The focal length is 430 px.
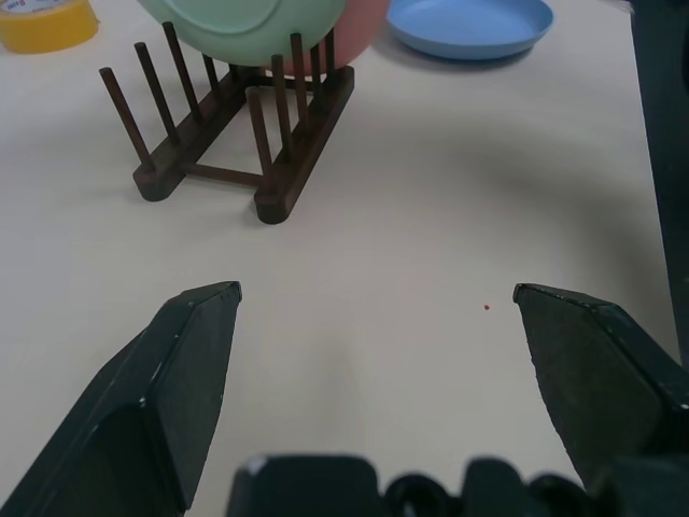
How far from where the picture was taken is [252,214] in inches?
11.62

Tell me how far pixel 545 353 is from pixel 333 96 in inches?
12.39

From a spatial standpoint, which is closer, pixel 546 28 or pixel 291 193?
pixel 291 193

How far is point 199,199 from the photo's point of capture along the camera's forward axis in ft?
1.003

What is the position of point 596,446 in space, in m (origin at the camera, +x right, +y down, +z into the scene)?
(0.043, 0.032, 0.072)

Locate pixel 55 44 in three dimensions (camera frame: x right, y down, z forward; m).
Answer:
(-0.320, -0.239, 0.464)

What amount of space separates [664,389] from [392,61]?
432mm

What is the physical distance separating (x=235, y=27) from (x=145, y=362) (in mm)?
276

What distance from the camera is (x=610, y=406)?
2.71 inches

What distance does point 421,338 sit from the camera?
22.9 centimetres

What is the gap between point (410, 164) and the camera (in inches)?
12.90

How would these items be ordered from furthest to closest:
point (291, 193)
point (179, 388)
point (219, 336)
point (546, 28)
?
1. point (546, 28)
2. point (291, 193)
3. point (219, 336)
4. point (179, 388)

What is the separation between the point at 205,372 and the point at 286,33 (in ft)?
0.863

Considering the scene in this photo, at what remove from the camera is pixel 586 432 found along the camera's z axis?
0.075 metres

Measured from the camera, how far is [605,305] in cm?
7.8

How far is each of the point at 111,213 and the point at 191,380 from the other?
0.270m

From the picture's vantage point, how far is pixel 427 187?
31.0cm

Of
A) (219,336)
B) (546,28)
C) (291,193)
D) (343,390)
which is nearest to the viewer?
(219,336)

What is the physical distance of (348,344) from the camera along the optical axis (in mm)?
228

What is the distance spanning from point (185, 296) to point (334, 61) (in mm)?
328

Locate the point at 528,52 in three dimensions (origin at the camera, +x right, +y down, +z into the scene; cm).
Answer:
(19.2, -21.9, 44.2)

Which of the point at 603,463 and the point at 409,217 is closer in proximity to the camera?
the point at 603,463
